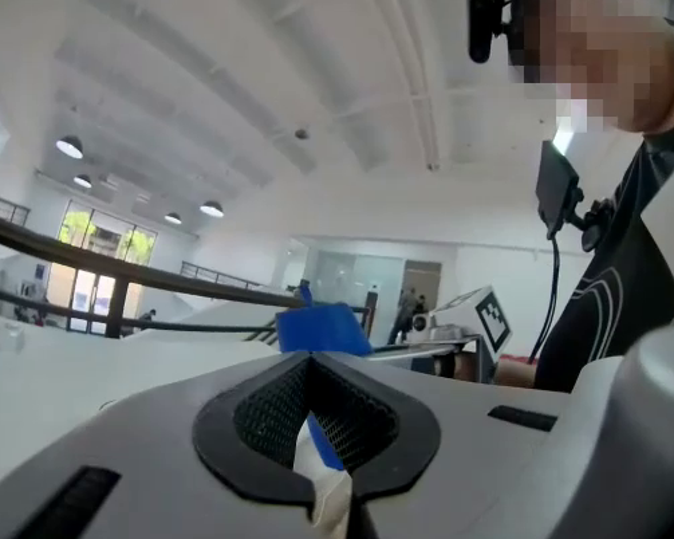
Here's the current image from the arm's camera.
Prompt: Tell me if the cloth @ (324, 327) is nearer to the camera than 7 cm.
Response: No

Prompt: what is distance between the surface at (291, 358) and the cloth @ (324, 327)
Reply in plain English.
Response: The Euclidean distance from the surface at (291, 358) to the cloth @ (324, 327) measures 6 cm.

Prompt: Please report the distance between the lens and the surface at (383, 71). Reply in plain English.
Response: From where the picture was taken, the surface at (383, 71) is about 178 cm away.

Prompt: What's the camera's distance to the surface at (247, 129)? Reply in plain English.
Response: From the lens, the surface at (247, 129) is about 299 cm away.

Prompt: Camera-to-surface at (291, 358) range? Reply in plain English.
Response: Looking through the camera, the surface at (291, 358) is about 10 cm away.

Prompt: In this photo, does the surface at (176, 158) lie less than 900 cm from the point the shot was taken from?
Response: Yes

